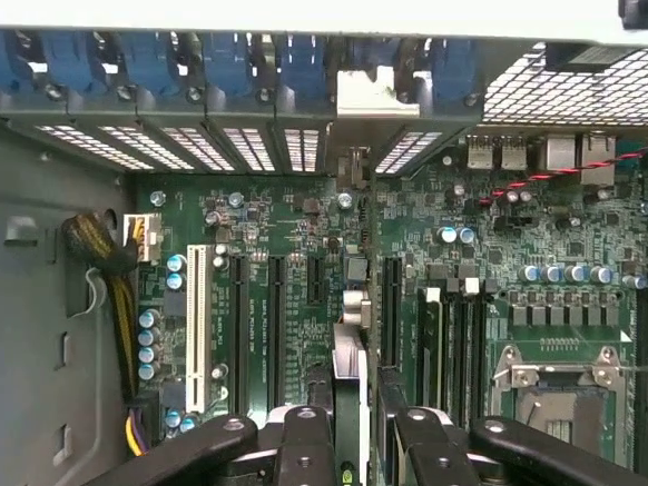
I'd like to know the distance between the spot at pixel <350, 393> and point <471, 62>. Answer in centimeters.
10.1
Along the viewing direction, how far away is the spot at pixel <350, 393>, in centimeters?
13.4
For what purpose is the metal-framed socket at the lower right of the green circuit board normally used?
Holding a computer processor
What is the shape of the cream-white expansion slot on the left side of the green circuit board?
The cream-white slot is a long, narrow rectangle.
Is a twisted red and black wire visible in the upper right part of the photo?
Yes, a twisted red and black wire is visible there.
